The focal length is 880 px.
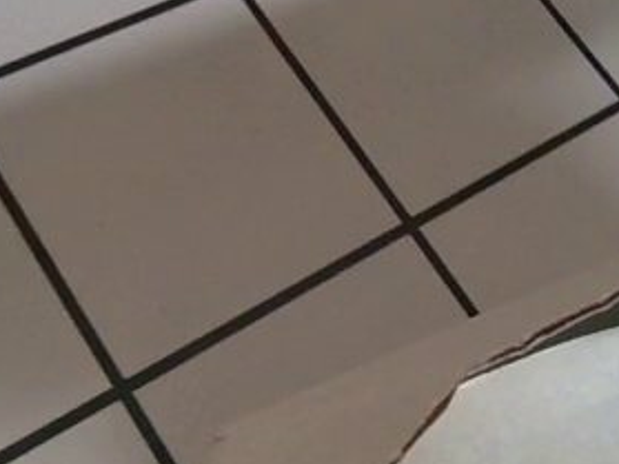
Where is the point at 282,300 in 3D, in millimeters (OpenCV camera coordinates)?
(-8, 20, 248)

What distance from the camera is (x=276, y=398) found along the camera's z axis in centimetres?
23.6

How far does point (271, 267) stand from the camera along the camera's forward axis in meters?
0.252

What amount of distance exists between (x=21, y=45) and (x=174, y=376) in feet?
0.361

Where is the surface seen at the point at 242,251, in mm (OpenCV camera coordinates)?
(-19, 6, 251)

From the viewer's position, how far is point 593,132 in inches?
11.90

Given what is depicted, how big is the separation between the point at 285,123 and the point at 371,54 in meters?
0.042

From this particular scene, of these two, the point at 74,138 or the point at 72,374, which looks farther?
the point at 74,138

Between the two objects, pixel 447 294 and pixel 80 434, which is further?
pixel 447 294

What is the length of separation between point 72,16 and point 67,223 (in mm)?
69

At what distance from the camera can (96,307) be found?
234 mm

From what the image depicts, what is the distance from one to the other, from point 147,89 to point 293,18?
5.7 centimetres

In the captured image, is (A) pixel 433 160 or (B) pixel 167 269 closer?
(B) pixel 167 269

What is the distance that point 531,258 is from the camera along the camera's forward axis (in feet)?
0.903

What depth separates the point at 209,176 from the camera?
258 millimetres

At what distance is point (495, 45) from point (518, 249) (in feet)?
0.250

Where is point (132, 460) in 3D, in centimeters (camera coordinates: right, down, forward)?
(-4.5, 5.8, 21.9)

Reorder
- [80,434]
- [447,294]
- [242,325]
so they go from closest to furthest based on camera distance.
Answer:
[80,434] < [242,325] < [447,294]

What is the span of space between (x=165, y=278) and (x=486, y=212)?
104mm

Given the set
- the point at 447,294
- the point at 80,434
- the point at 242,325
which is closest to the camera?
the point at 80,434

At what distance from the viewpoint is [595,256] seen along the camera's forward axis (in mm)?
281

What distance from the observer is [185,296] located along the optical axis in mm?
241

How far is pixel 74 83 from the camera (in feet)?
0.852
